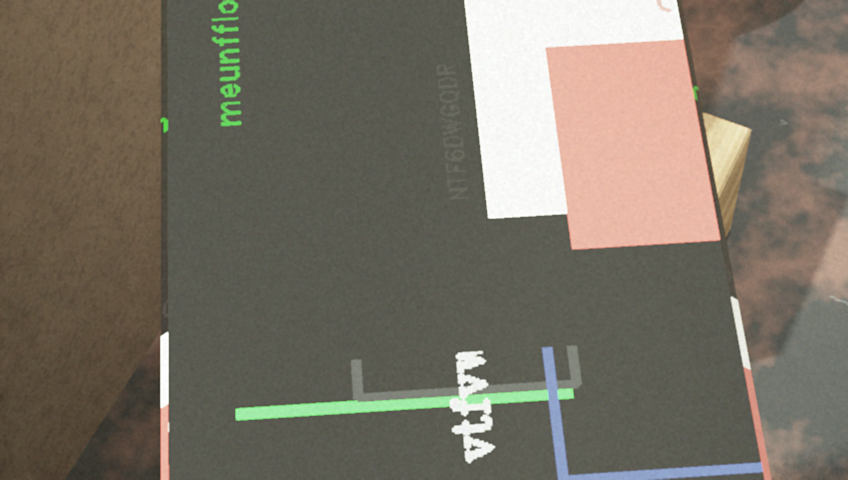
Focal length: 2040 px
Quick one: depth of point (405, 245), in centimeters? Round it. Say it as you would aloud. Twenty-one centimetres.
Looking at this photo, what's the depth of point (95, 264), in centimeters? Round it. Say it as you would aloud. Forty-three centimetres.
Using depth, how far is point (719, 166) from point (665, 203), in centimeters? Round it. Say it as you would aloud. Twenty-four centimetres.
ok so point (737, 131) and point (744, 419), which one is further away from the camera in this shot Point (737, 131).
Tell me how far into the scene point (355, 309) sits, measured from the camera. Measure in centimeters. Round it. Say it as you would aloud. Twenty-one centimetres.
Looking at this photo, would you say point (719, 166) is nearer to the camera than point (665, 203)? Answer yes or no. No.
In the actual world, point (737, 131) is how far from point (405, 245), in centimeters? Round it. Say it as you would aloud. Twenty-six centimetres.
